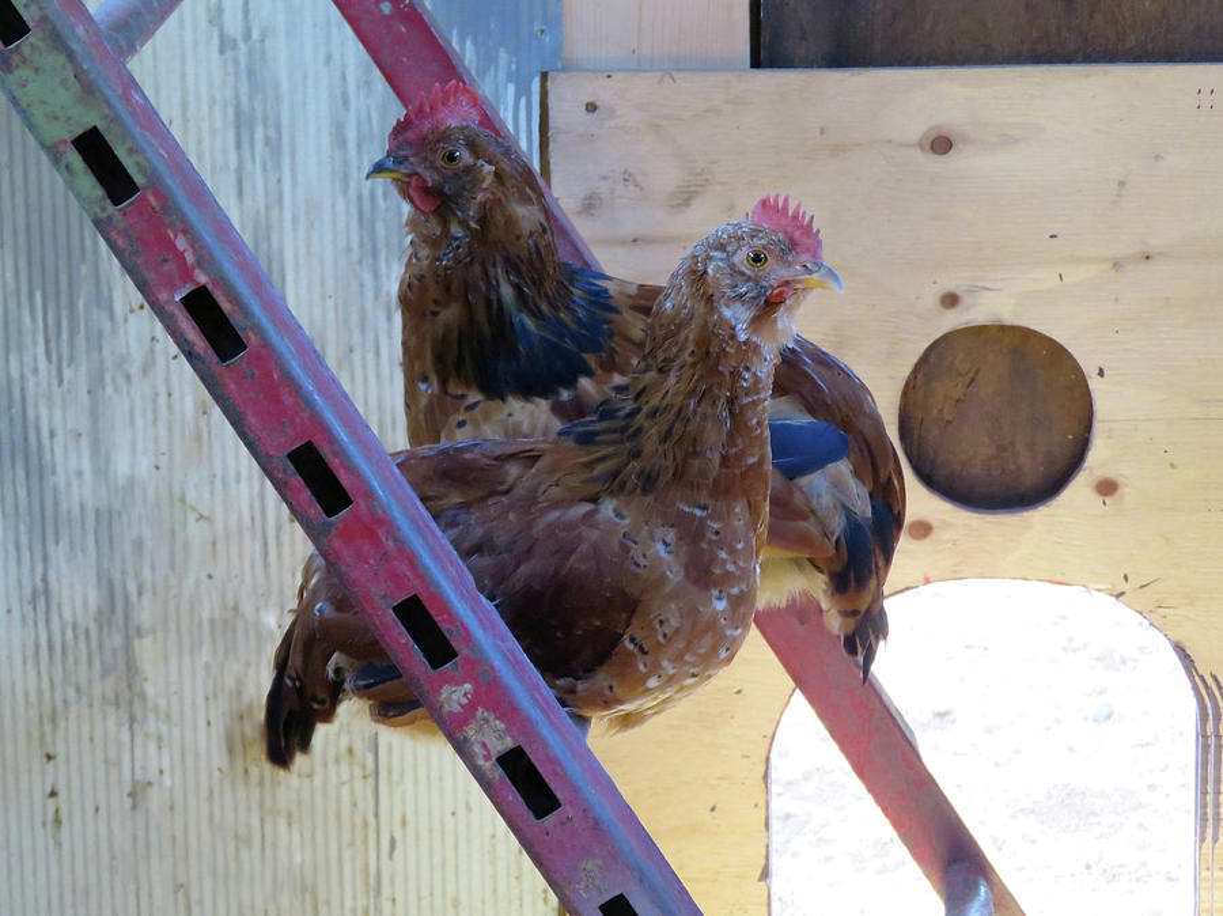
### Where along the depth axis is the chicken at pixel (591,351), counting from the camera (mm)? Tell me briefly.
Around 903 mm.

